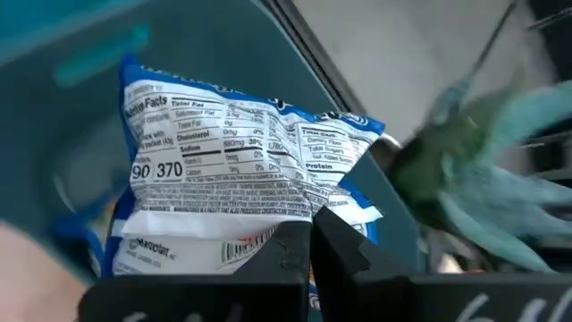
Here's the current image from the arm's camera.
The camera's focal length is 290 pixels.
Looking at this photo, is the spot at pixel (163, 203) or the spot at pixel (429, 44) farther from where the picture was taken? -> the spot at pixel (429, 44)
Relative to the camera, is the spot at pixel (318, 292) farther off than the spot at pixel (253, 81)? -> no
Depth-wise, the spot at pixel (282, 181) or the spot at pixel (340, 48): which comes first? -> the spot at pixel (282, 181)
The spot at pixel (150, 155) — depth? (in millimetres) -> 102mm
